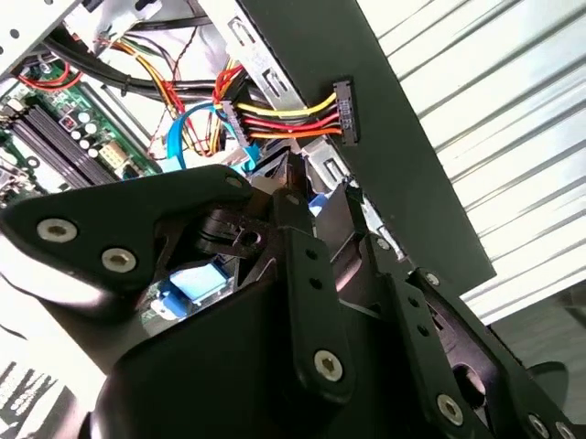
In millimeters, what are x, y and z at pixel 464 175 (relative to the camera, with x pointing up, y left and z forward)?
(42, -172, 359)

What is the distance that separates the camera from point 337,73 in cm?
14.5

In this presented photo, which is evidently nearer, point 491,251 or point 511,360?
point 511,360

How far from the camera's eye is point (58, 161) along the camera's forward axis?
1.008 ft

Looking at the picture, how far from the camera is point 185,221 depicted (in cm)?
9.2

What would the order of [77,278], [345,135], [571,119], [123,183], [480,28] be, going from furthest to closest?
[571,119]
[480,28]
[345,135]
[123,183]
[77,278]

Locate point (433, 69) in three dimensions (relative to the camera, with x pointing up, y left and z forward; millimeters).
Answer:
(126, -121, 307)

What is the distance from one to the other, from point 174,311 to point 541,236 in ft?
1.27

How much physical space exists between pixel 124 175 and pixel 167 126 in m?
0.06

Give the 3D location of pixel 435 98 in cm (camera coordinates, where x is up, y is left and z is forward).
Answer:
(10.6, -12.7, 32.0)

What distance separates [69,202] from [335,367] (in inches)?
2.45

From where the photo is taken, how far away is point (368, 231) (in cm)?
12.9

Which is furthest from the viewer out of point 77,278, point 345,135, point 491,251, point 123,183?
point 491,251

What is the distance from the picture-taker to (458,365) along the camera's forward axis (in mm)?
102

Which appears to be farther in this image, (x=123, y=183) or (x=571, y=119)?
(x=571, y=119)

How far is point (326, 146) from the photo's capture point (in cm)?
16.3

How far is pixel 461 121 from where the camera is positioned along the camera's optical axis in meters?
0.33

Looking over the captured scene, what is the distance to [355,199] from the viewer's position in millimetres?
145

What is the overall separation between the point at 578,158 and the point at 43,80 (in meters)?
0.48

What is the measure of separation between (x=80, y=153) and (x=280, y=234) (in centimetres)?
27.8

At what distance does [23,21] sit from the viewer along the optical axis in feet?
0.46

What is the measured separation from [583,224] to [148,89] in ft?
1.46

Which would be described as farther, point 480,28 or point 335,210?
point 480,28
